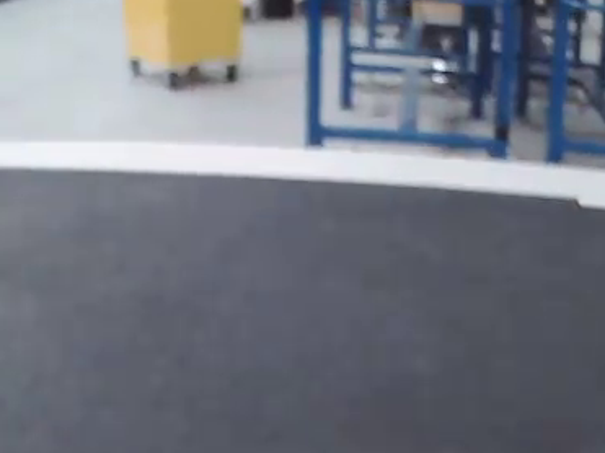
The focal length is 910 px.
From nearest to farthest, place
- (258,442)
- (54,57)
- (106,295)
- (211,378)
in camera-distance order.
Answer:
1. (258,442)
2. (211,378)
3. (106,295)
4. (54,57)

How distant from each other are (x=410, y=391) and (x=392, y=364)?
3.9 cm

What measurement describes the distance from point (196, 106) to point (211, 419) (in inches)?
144.64

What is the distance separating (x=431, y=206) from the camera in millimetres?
917

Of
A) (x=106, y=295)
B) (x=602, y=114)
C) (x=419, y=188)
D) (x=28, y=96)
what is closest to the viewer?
(x=106, y=295)

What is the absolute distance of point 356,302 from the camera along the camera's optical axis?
2.294ft

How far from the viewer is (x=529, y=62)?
393.8 centimetres

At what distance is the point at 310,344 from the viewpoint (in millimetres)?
630

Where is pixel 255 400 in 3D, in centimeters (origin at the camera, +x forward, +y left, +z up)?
(55.8, 2.9, -10.9)

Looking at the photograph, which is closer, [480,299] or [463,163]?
[480,299]

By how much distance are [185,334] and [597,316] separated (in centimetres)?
32.4

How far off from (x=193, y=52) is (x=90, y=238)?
3.753 metres

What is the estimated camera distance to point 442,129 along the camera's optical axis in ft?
12.166

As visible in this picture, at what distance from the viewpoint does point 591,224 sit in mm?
887

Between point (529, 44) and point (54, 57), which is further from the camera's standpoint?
point (54, 57)

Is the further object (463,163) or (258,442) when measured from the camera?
(463,163)

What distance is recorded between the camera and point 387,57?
4537 mm

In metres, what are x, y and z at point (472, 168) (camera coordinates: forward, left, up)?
(1.061, -0.203, 0.072)

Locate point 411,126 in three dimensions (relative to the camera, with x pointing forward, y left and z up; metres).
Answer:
(3.559, -0.437, 0.406)

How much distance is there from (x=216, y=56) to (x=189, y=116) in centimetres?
68.5

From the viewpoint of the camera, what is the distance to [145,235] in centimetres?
82.6

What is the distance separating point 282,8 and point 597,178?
5430 mm

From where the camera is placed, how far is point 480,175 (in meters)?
1.036
